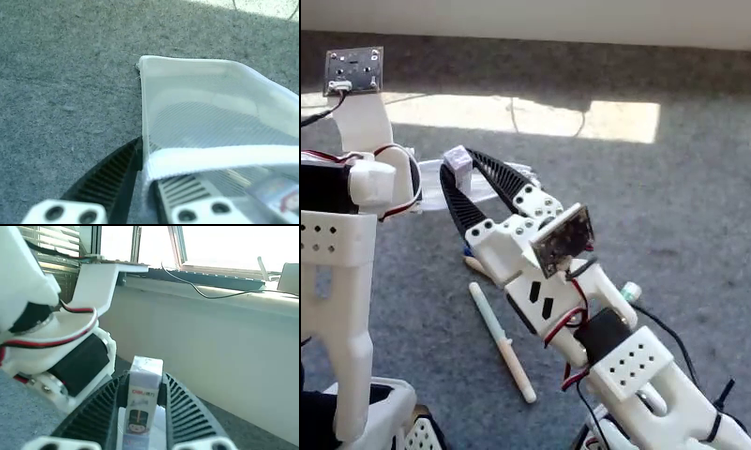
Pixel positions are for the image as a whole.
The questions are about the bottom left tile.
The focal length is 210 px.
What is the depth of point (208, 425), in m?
0.084
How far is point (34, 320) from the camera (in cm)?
10.3
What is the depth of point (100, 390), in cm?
10.6
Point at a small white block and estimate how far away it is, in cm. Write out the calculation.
Location: (142, 405)
Opposite edges: (127, 402), (156, 405)
Apparent size = sqrt((156 - 127)^2 + (405 - 402)^2) = 29 px
Real size: about 1.7 cm
Distance from the camera = focal length * real size / apparent size = 210 * 1.7 / 29 = 12.3 cm
